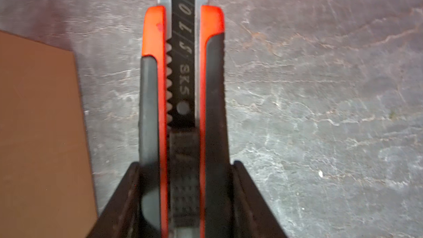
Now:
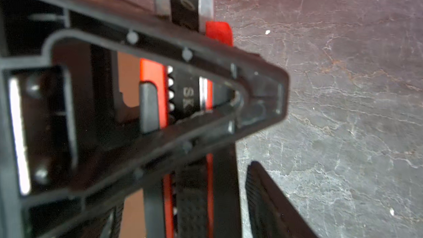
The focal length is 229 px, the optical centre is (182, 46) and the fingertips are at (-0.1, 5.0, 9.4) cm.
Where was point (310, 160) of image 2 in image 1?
[241, 141]
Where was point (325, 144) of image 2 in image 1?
[253, 122]
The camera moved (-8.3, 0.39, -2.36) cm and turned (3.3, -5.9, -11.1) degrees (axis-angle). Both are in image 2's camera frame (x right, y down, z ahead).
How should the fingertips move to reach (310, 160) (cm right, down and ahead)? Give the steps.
Match in image 1: (241, 141)
Lens distortion: small
With the camera's turn undone = (241, 141) rotated by (-3.3, 5.9, 11.1) degrees = (247, 172)
Disparity in x = 247 - 310 = -63 px
Pixels from centre = 247 - 182 = 65 px
Depth = (focal length * move right - pixels from centre * move ahead) / disparity = (229 * (-8.3) - 65 * (-2.36)) / (-63) = (-1900.7 - (-153.4)) / (-63) = -1747.3 / (-63) = 27.7 cm
Right of the camera ~ 15.5 cm
Down from the camera ~ 13.0 cm
Offset = (right, down, depth) - fingertips = (15.5, 13.0, 27.7) - (-0.1, 5.0, 9.4) = (15.6, 8.0, 18.3) cm
Would the fingertips close on that exact spot? no
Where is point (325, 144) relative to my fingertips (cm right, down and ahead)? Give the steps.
Match in image 1: (253, 122)
Lens distortion: small
With the camera's turn undone = (253, 122) rotated by (-3.3, 5.9, 11.1) degrees = (263, 155)
Disparity in x = 263 - 325 = -62 px
Pixels from centre = 263 - 182 = 81 px
Depth = (focal length * move right - pixels from centre * move ahead) / disparity = (229 * (-8.3) - 81 * (-2.36)) / (-62) = (-1900.7 - (-191.16)) / (-62) = -1709.54 / (-62) = 27.6 cm
Right of the camera ~ 17.3 cm
Down from the camera ~ 11.1 cm
Offset = (right, down, depth) - fingertips = (17.3, 11.1, 27.6) - (-0.1, 5.0, 9.4) = (17.4, 6.1, 18.2) cm
Would the fingertips close on that exact spot? no
